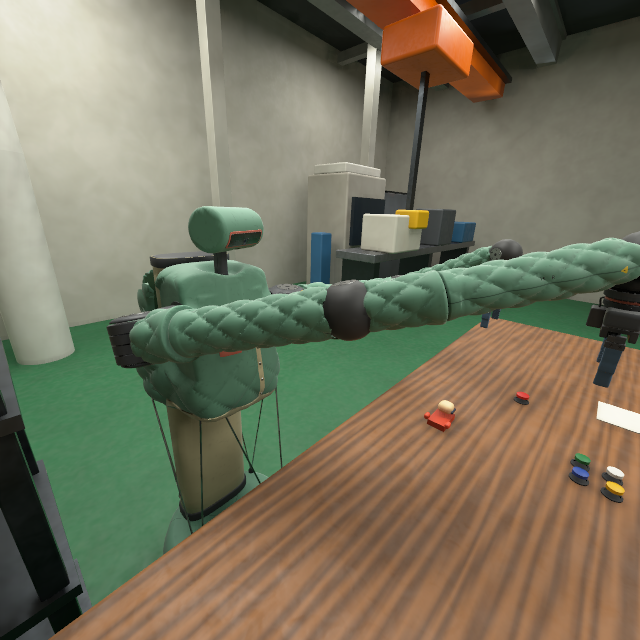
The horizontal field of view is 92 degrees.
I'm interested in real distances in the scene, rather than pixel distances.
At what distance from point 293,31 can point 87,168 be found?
393.3 cm

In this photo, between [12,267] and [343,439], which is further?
[12,267]

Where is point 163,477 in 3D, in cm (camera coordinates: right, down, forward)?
(-87.4, 88.0, 171.7)

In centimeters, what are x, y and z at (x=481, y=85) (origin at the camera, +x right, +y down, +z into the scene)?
(266.0, -386.2, 506.3)

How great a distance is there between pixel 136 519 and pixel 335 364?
76.60 inches

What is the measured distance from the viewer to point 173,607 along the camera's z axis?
0.47 meters

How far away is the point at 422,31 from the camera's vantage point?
3023 millimetres

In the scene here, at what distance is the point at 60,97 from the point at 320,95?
160.24 inches

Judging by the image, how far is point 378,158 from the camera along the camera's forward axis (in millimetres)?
7356

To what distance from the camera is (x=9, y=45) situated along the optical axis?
9.441 feet

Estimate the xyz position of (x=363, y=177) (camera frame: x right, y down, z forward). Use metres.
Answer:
(0.700, -2.295, 4.950)

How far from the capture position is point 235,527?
592mm

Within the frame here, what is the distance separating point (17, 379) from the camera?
8.584 ft

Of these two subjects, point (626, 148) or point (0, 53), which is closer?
point (0, 53)

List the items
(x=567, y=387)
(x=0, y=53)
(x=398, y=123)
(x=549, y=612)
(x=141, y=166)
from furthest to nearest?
(x=398, y=123), (x=141, y=166), (x=0, y=53), (x=567, y=387), (x=549, y=612)

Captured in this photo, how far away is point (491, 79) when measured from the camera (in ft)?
16.39

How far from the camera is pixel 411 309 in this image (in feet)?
1.70

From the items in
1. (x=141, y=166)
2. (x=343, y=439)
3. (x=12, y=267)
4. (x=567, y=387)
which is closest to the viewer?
(x=343, y=439)

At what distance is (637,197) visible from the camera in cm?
490.1

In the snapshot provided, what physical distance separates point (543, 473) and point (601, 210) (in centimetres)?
655.1

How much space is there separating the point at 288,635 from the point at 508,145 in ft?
24.80

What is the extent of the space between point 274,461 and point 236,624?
1460 millimetres

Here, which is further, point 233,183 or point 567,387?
point 233,183
